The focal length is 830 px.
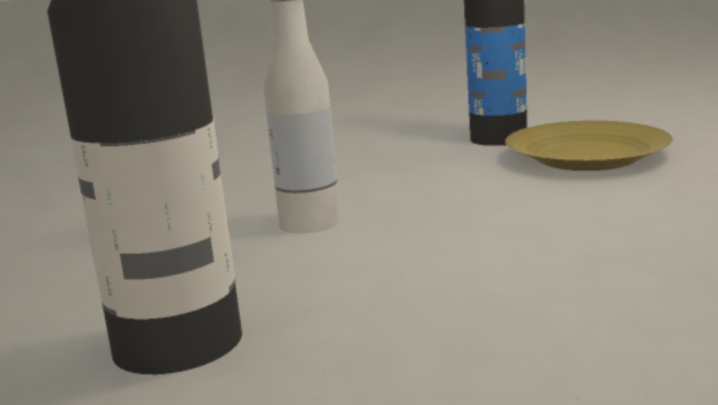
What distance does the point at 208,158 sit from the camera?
538mm

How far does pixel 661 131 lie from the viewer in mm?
960

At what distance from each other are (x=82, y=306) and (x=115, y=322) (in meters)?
0.133

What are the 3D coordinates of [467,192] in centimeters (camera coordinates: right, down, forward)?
(11.4, -1.0, 86.8)

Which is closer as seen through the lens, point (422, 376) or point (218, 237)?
point (422, 376)

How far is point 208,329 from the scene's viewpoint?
1.822 ft

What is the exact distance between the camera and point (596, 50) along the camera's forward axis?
177.7 cm

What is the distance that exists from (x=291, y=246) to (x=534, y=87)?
0.786 m

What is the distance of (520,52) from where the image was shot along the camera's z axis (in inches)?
40.20

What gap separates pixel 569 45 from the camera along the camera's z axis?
188.3 cm

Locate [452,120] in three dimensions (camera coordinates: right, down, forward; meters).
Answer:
(0.137, -0.121, 1.212)

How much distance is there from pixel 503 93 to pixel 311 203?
358mm

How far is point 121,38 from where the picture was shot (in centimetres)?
48.8

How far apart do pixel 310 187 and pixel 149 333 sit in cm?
26.8

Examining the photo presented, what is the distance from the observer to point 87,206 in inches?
21.09
